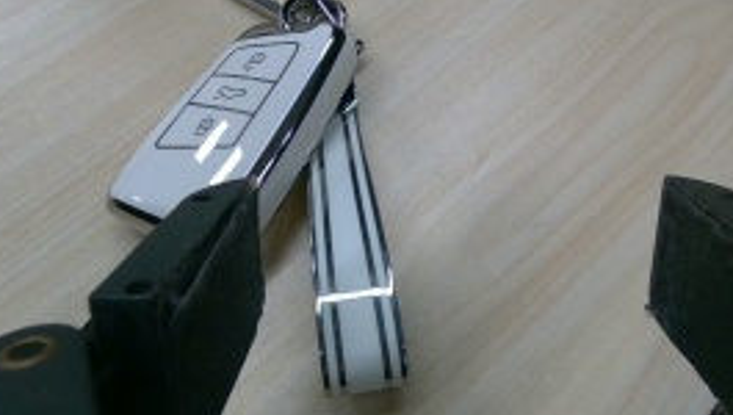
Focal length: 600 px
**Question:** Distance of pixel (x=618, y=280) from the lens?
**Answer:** Around 149 mm.

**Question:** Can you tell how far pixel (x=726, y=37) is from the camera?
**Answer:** About 181 mm from the camera.

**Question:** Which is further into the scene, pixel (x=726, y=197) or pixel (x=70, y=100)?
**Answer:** Looks like pixel (x=70, y=100).

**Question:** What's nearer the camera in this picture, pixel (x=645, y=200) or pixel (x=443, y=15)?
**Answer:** Going with pixel (x=645, y=200).

